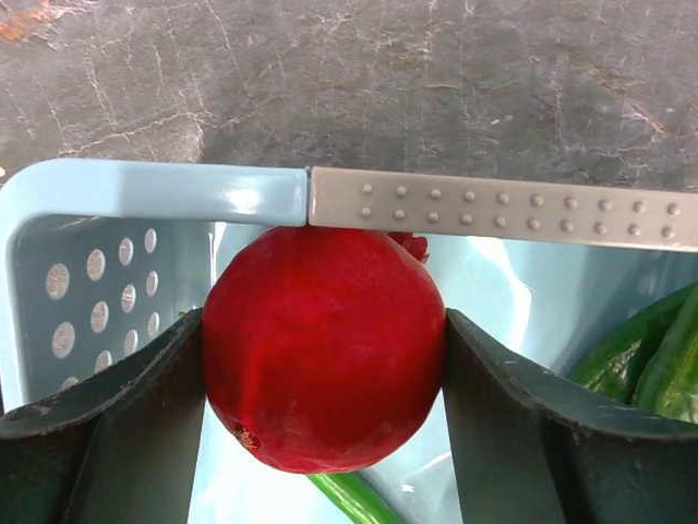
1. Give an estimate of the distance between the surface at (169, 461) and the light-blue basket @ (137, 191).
~5.9 cm
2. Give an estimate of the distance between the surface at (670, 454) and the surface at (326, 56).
~14.9 cm
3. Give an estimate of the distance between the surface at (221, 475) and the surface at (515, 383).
~15.4 cm
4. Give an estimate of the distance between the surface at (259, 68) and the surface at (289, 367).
~10.7 cm
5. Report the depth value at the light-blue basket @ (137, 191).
~8.9 cm
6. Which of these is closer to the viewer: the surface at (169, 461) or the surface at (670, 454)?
The surface at (670, 454)
